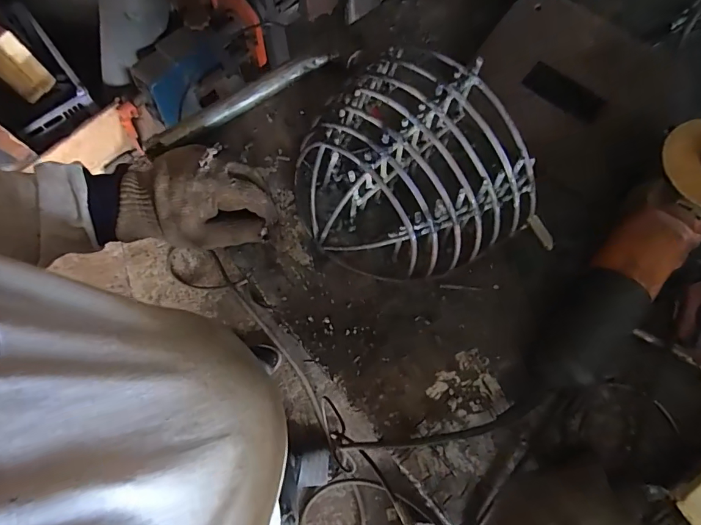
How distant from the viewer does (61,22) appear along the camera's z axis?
4.793 ft

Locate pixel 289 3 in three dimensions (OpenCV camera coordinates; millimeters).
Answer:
(-170, -715, 1178)

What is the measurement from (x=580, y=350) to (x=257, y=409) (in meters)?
0.294

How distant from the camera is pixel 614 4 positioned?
0.531 m

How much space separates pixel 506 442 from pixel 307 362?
0.915m

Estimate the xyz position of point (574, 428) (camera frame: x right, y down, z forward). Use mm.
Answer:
(205, 152, 390)

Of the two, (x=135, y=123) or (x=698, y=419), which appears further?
(x=135, y=123)

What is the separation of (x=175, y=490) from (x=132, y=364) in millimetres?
76

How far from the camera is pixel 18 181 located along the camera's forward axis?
1.138 ft

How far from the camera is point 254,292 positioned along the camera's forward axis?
4.291 feet

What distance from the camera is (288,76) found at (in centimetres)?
46.8

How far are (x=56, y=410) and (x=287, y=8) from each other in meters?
1.258

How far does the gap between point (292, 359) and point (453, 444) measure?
0.915 m

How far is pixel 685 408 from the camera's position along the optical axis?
1.323 ft

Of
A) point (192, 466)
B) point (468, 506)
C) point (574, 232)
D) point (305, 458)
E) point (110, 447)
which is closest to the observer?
point (110, 447)

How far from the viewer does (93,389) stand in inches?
8.82

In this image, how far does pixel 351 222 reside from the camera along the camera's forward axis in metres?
0.443

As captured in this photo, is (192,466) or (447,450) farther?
(447,450)

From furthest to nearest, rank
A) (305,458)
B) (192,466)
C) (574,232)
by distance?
(305,458) → (574,232) → (192,466)

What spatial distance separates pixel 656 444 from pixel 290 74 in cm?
51.6

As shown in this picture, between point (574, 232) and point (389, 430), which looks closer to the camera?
point (389, 430)

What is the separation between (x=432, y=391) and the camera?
0.400 m

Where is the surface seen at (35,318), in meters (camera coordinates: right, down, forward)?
(-0.169, 0.030, 0.228)
